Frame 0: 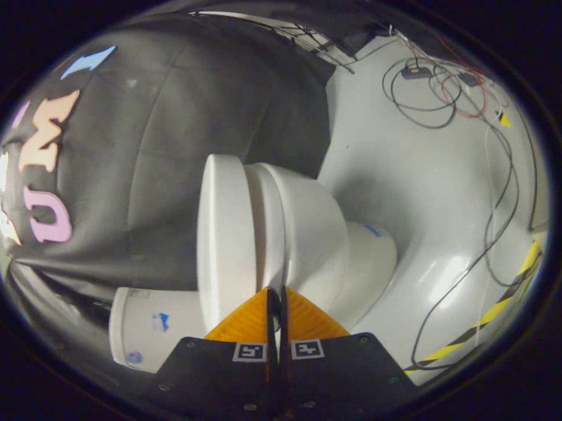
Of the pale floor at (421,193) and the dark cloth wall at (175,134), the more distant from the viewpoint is the dark cloth wall.
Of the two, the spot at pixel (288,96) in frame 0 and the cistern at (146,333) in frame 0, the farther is the spot at pixel (288,96) in frame 0.
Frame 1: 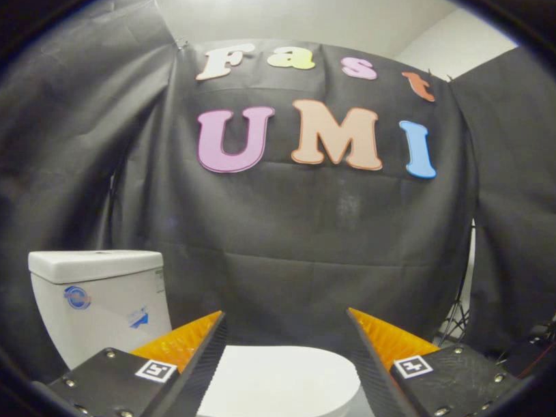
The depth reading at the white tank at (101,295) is 279 millimeters.
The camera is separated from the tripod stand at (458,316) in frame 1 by 753 millimeters.
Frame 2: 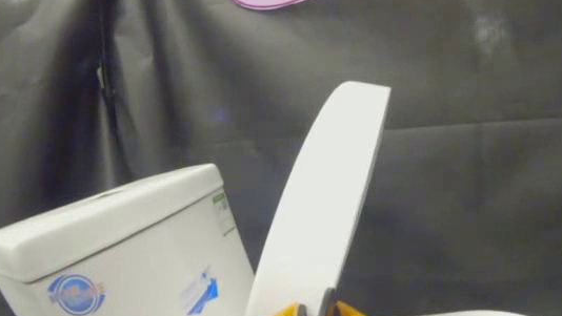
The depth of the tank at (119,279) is 283 millimeters.
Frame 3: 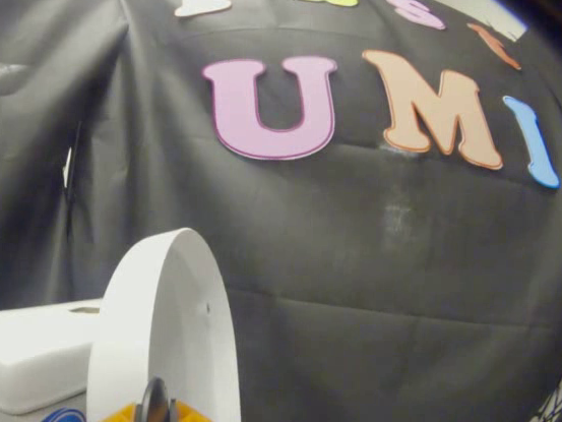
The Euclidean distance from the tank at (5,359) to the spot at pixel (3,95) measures 621 millimeters.
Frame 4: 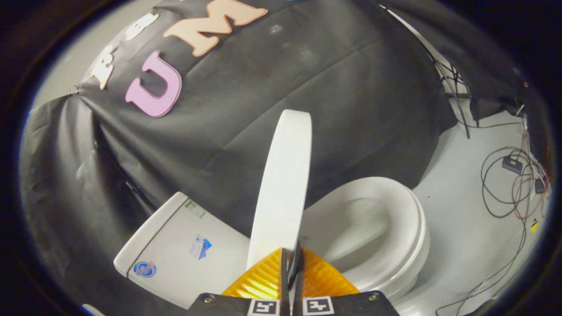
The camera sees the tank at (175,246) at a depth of 334 millimeters.
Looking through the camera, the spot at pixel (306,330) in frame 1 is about 724 millimeters away.
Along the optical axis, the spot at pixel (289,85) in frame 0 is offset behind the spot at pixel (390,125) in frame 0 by 173 millimeters.
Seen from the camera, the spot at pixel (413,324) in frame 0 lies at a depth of 255 millimeters.
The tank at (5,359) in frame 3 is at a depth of 107 millimeters.
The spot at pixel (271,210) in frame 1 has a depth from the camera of 824 millimeters.
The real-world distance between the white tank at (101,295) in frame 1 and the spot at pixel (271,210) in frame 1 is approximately 641 millimeters.
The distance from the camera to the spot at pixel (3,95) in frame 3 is 449 millimeters.
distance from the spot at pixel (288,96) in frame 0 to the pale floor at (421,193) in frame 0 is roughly 584 millimeters
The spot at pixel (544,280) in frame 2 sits 588 millimeters from the camera.
